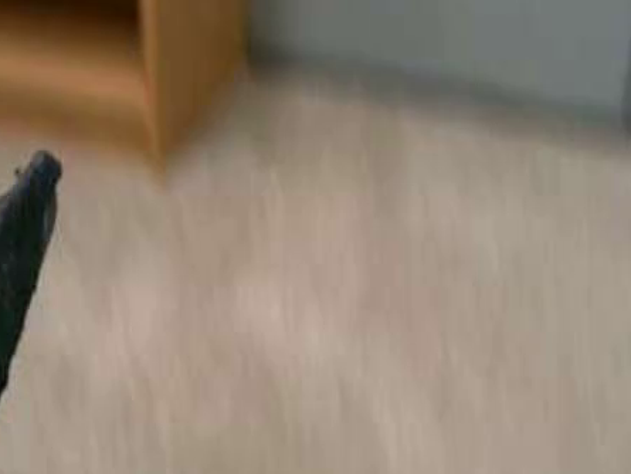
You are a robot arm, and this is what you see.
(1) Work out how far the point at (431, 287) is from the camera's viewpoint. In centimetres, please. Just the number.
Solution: 61
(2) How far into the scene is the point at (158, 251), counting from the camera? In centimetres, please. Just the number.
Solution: 62
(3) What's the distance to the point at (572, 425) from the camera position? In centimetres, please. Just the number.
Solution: 50
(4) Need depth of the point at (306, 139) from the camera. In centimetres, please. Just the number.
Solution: 79
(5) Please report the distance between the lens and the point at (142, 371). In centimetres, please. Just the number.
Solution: 52
